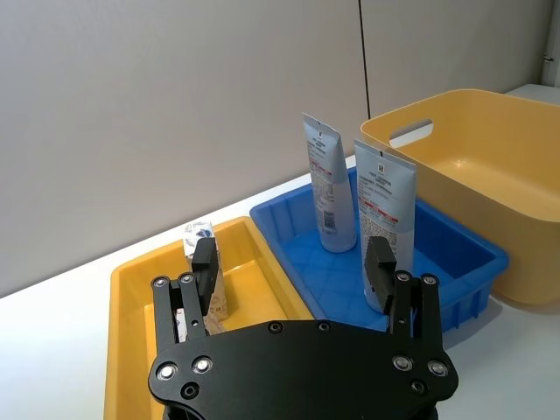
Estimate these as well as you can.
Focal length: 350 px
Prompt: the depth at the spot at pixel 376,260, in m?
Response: 0.168 m

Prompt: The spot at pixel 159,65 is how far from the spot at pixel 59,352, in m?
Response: 0.387 m

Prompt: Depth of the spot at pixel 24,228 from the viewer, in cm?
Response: 48.9 cm

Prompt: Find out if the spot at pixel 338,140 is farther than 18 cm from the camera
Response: yes

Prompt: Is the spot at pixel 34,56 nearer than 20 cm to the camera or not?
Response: no

